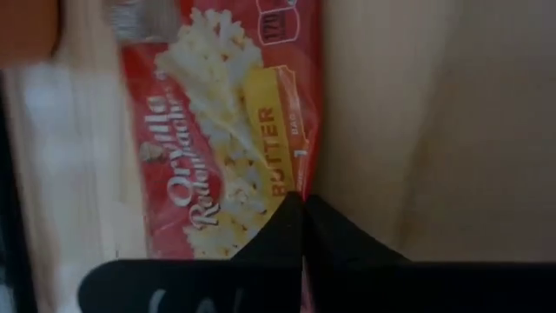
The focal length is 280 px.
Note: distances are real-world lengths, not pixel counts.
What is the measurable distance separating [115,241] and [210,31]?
19.7cm

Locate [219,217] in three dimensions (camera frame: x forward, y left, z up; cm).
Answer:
(13.1, 2.8, -2.7)

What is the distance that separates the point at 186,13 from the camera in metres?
0.123

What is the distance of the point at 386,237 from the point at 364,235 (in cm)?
4.1

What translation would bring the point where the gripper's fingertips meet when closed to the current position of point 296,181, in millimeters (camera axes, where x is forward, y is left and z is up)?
(2, 4, 11)

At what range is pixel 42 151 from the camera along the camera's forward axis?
265mm

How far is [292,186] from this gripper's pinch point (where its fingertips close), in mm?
10

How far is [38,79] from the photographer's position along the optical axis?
0.243 metres

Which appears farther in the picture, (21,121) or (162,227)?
(21,121)

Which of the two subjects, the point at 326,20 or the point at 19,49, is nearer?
the point at 326,20

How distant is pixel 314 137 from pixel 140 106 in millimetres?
91

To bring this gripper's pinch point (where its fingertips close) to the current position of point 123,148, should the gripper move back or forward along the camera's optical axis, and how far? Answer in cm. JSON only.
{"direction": "forward", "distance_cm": 9.4}

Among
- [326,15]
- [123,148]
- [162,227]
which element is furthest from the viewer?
[123,148]

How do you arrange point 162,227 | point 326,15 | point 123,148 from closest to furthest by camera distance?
point 326,15 < point 162,227 < point 123,148

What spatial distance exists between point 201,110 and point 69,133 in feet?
0.594

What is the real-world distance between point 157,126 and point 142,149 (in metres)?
0.016

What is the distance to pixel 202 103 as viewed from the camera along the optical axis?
125mm

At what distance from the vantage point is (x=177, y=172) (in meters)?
0.137

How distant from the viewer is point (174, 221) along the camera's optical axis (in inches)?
5.60

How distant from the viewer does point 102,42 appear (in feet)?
0.639

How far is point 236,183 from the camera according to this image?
0.124 m

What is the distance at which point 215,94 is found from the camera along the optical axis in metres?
0.121

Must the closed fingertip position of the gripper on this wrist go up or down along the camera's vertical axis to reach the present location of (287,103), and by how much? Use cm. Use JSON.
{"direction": "up", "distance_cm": 4.1}

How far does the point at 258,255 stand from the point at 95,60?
0.212 m

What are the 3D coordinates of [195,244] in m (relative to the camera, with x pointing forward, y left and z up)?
(0.138, 0.042, -0.042)

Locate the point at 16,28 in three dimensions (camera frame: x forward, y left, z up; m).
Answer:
(0.183, 0.172, 0.086)

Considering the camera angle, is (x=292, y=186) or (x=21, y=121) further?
(x=21, y=121)
